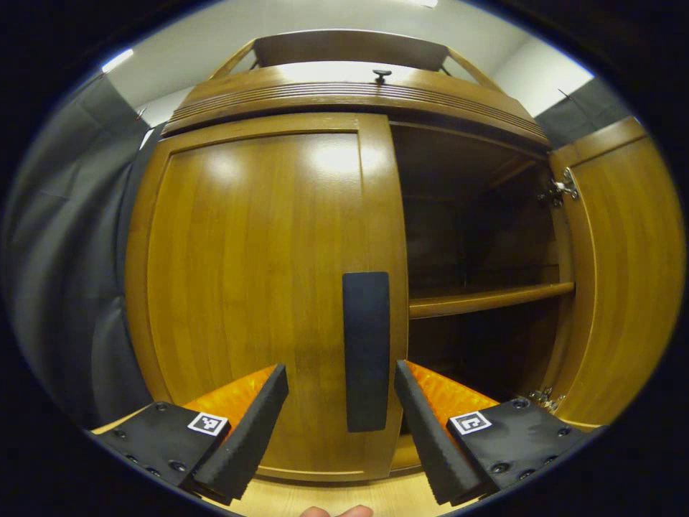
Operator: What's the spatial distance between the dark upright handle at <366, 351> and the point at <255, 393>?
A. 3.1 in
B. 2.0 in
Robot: A.
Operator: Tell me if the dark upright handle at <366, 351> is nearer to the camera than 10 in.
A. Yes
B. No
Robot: A.
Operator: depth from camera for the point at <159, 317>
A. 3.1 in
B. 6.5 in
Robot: B.
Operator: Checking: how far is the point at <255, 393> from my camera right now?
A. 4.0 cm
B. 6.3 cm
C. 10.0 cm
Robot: C.
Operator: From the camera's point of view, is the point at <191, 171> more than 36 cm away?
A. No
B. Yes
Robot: A.
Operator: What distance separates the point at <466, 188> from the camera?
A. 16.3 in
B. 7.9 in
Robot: A.
